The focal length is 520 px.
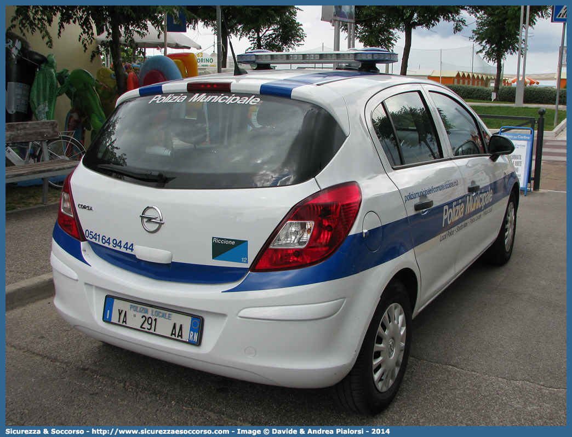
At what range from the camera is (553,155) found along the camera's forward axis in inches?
551

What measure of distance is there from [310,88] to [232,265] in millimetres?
968

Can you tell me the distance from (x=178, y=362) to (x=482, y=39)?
50.0 metres

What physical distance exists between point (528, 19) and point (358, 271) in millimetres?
37037

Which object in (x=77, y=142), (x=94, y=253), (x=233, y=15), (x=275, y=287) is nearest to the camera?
(x=275, y=287)

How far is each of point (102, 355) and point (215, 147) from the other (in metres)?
1.61

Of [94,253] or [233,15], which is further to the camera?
[233,15]

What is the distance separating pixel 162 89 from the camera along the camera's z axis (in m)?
2.84

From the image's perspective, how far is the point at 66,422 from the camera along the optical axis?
2.56 metres

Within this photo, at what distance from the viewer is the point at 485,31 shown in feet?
147

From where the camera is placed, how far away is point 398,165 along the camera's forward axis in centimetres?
291

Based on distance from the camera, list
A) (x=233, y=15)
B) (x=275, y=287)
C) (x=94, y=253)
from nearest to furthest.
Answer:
1. (x=275, y=287)
2. (x=94, y=253)
3. (x=233, y=15)

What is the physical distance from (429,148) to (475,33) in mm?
49239

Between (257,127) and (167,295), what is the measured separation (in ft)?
2.89

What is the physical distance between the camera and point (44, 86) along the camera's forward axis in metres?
8.68

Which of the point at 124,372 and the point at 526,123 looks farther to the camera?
the point at 526,123

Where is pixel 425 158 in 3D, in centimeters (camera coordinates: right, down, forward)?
(88, -38, 328)

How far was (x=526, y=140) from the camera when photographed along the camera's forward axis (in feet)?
27.5

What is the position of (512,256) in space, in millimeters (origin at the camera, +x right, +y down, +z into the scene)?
(2404, 399, 5574)

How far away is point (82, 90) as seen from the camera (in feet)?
30.8

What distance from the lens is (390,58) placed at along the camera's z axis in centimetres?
359

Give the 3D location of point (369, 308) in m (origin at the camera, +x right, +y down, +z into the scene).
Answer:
(0.38, 0.41, 2.41)

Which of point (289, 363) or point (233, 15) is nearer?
point (289, 363)
